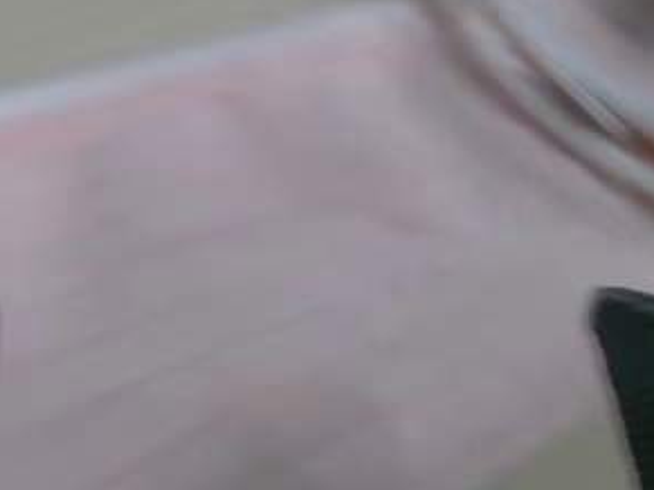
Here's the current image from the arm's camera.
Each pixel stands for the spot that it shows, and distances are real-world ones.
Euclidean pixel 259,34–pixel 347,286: 8.2 centimetres.
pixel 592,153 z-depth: 21.2 centimetres.
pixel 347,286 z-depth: 17.7 centimetres.
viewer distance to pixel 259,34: 22.6 centimetres.
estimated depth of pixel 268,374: 15.6 centimetres.
